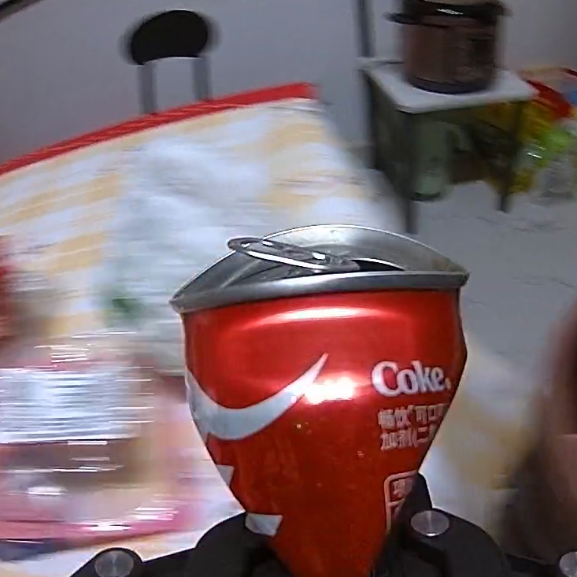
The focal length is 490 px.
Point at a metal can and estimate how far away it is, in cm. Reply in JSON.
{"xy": [323, 338], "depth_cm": 6.8}
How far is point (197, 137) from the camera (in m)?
0.511
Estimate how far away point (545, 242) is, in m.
1.351
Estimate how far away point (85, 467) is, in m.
0.247
